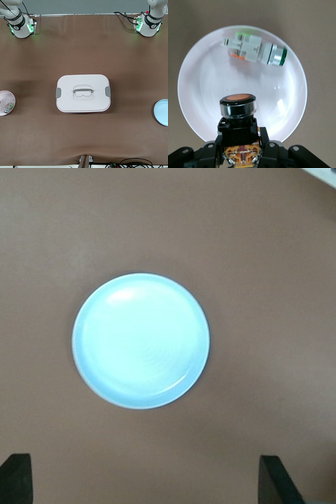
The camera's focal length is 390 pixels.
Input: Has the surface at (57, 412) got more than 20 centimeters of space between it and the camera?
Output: Yes
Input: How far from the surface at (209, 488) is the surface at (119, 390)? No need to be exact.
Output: About 20 centimeters
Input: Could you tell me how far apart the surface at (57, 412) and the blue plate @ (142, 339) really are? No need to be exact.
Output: About 16 centimeters
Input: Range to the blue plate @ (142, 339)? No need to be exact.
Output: About 54 centimeters
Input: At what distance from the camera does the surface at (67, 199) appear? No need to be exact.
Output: About 53 centimeters
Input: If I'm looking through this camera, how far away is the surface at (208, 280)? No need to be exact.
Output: About 54 centimeters
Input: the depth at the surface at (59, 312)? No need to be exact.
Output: About 54 centimeters
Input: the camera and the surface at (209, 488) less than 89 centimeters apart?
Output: Yes
